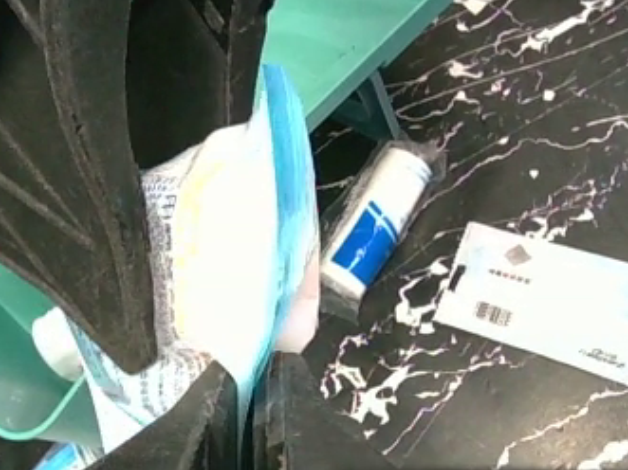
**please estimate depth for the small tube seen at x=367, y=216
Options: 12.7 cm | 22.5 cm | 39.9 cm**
39.9 cm

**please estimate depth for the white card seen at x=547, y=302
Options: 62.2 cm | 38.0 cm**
38.0 cm

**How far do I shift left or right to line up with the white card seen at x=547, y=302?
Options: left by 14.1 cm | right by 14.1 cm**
right by 14.1 cm

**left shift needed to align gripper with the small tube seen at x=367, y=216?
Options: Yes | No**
No

